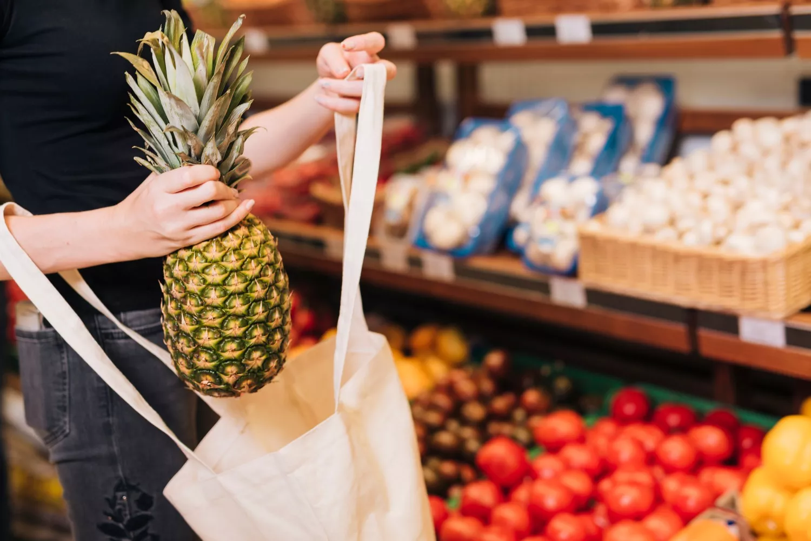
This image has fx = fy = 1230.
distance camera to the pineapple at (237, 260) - 1.073 m.
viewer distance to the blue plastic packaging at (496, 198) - 1.666 m.
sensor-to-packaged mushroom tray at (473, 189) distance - 1.692 m.
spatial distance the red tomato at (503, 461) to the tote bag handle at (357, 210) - 0.483 m.
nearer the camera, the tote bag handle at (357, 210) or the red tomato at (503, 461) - The tote bag handle.
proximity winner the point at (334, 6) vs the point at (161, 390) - The point at (161, 390).
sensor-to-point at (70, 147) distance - 1.153 m.
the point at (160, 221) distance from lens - 1.051 m.
